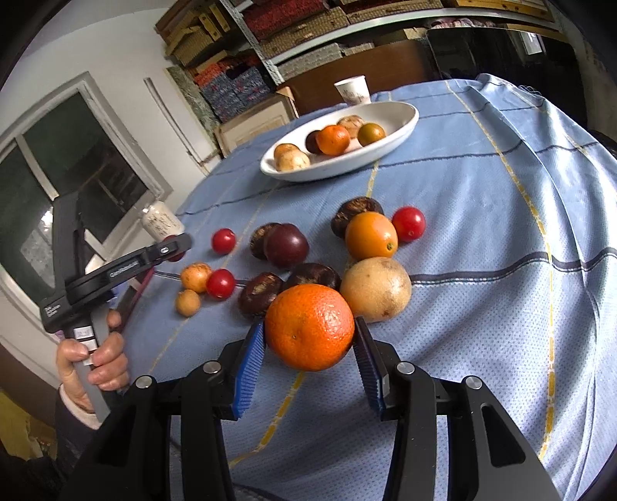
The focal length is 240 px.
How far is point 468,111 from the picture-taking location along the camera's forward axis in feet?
0.895

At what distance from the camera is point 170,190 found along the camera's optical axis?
1.289 metres

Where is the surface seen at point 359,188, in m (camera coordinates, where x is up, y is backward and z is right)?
(0.081, -0.245, 0.054)

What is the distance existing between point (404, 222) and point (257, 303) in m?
0.123

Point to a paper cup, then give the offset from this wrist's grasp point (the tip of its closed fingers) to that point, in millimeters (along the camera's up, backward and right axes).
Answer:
(353, 89), offset (415, -281, 93)

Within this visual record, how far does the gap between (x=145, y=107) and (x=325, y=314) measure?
1.742m

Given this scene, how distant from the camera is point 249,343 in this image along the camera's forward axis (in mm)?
92

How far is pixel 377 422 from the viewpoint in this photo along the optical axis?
0.306ft

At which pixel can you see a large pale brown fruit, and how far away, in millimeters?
(376, 289), 127 millimeters

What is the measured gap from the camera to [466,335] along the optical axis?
0.101 m

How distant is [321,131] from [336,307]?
0.275 metres

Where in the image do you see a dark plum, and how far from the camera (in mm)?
[286,239], 191 mm

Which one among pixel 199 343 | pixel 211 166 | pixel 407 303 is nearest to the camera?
pixel 407 303

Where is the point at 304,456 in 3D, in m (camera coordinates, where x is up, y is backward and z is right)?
(-0.099, -0.092, -0.003)

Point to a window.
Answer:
(50,162)

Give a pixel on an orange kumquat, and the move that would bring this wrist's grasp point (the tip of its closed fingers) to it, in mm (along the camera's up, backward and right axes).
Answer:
(371, 235), offset (55, -21, 38)

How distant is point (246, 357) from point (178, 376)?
144mm

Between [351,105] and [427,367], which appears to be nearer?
[427,367]

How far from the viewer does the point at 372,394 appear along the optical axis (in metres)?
0.072

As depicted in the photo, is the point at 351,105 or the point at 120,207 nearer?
the point at 351,105

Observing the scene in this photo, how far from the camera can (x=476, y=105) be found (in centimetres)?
27.3

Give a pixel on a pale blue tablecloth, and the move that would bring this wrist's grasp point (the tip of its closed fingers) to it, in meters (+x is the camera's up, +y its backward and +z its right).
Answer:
(481, 200), offset (0.090, -0.030, 0.145)

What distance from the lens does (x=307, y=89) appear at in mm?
1116
